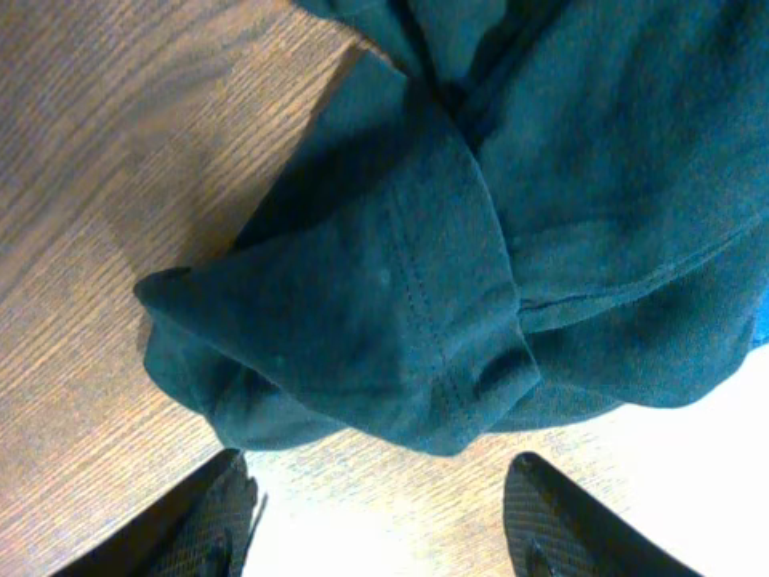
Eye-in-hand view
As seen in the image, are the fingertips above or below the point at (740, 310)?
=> Below
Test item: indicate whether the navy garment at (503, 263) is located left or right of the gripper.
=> Right
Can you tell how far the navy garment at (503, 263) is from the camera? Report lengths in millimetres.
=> About 124 millimetres
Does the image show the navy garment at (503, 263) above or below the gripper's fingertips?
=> Above
